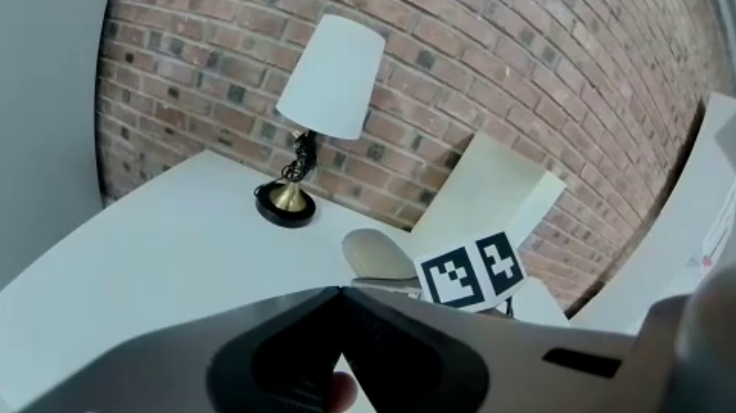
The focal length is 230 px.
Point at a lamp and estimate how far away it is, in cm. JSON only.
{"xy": [326, 95], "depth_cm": 33.8}
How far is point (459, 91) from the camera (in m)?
0.483
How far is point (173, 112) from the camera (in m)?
0.527
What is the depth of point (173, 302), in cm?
23.2
